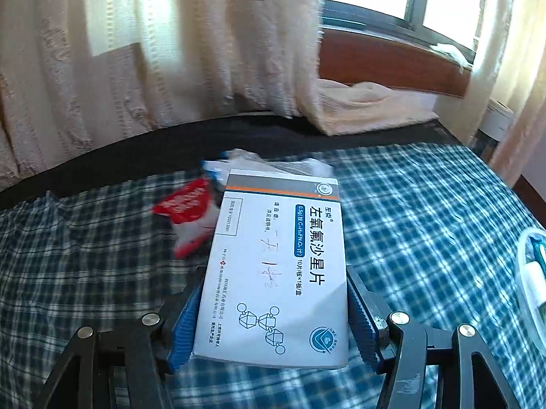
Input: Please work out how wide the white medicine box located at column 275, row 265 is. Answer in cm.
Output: My estimate is 6.2 centimeters.
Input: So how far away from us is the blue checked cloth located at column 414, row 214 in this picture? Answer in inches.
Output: Estimated at 10.7 inches.
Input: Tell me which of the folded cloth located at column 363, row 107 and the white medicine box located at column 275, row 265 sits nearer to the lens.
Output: The white medicine box is nearer the lens.
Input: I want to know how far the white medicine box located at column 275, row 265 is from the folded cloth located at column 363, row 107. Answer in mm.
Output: Straight line: 375 millimeters.
